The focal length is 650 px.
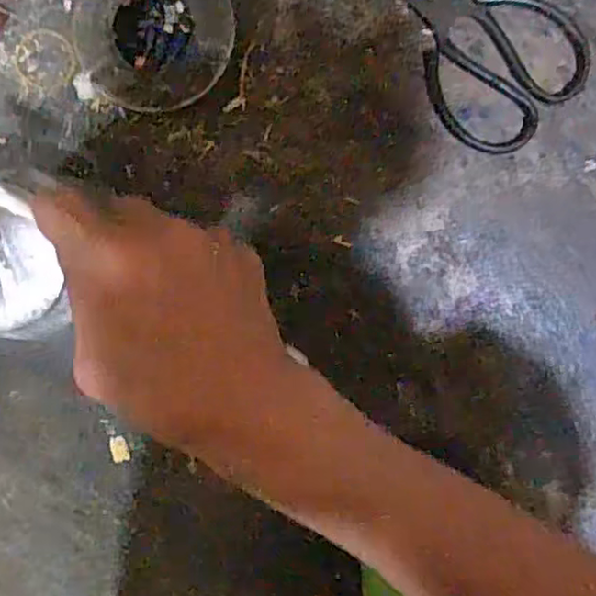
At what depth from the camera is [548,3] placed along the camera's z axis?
435 mm

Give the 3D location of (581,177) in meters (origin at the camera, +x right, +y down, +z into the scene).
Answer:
(0.196, -0.083, 0.448)

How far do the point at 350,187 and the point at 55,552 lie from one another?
35.0 centimetres

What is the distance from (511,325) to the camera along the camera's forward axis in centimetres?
46.2

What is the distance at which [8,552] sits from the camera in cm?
50.1

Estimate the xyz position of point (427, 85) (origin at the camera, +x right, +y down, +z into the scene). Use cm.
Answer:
(9.0, -14.7, 44.5)

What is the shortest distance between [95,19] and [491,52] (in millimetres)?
269

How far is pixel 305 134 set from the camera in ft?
1.500

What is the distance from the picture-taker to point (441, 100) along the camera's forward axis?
1.464ft

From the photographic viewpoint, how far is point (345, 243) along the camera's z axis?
463 mm

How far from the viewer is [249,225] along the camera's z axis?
18.36 inches

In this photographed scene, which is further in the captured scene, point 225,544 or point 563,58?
point 225,544

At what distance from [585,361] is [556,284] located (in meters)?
0.058

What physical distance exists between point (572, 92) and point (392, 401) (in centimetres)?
24.6

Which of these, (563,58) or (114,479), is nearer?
(563,58)

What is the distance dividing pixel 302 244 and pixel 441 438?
0.168 metres

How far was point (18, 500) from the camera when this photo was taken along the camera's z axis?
19.61 inches

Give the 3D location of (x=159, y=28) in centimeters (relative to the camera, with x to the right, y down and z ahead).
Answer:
(-9.7, -18.9, 44.7)

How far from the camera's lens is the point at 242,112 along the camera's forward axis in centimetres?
45.9

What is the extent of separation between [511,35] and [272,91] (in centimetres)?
17.0
